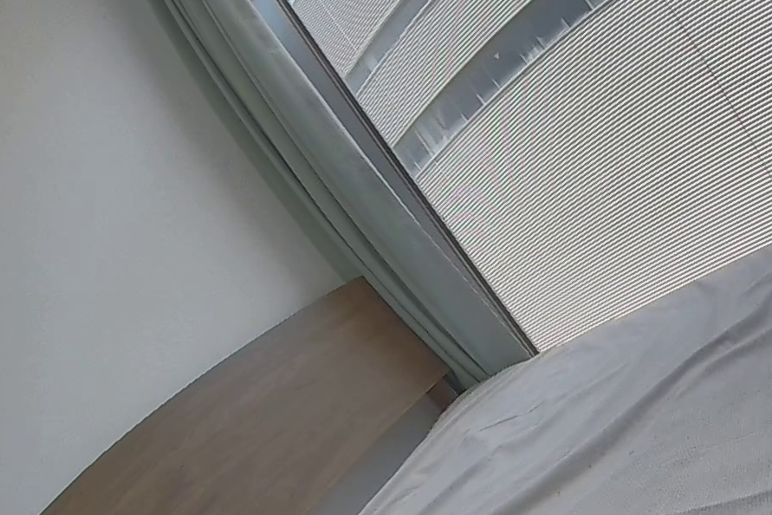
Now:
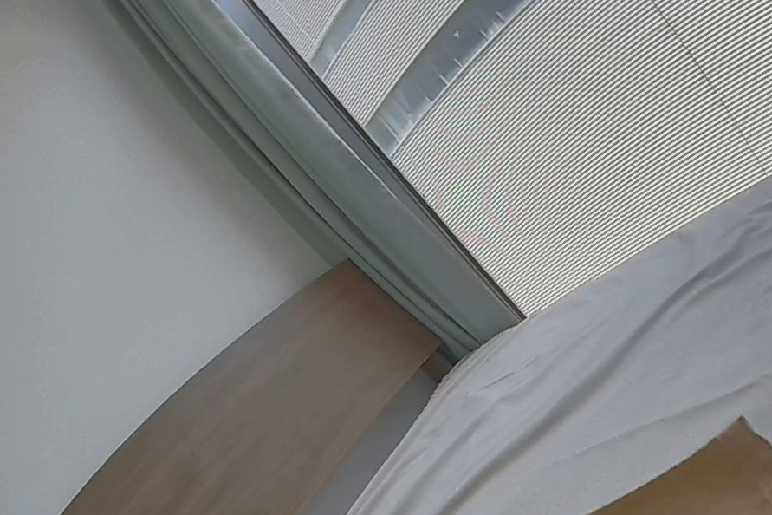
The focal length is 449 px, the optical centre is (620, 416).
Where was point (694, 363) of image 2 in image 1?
[708, 448]
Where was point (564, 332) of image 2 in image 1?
[574, 378]
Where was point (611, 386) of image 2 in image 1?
[615, 458]
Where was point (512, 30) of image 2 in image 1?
[545, 57]
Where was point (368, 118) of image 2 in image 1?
[400, 134]
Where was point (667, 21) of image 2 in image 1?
[706, 58]
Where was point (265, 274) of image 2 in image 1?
[276, 284]
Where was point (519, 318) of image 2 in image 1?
[531, 353]
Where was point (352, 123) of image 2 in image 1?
[378, 139]
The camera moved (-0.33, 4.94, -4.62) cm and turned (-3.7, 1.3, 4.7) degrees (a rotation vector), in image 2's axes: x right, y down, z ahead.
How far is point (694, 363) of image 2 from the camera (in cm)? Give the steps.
Match in image 1: (708, 448)
Lens distortion: small
Corrected for the turn = (708, 448) rotated by (3.7, -1.3, -4.7) degrees = (698, 412)
Shift in y = 412 - 363 = 49 px
Pixels from centre = 412 - 416 = -4 px
Depth = (focal length × move down - pixels from centre × move ahead) / shift = (449 × 4.94 - (-4) × (-4.62)) / 49 = (2218.06 - 18.48) / 49 = 2199.58 / 49 = 44.9 cm
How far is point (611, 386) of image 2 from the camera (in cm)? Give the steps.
Match in image 1: (615, 458)
Lens distortion: small
Corrected for the turn = (615, 458) rotated by (3.7, -1.3, -4.7) degrees = (607, 430)
Shift in y = 430 - 386 = 44 px
Pixels from centre = 430 - 416 = 14 px
Depth = (focal length × move down - pixels from centre × move ahead) / shift = (449 × 4.94 - 14 × (-4.62)) / 44 = (2218.06 - (-64.68)) / 44 = 2282.74 / 44 = 51.9 cm
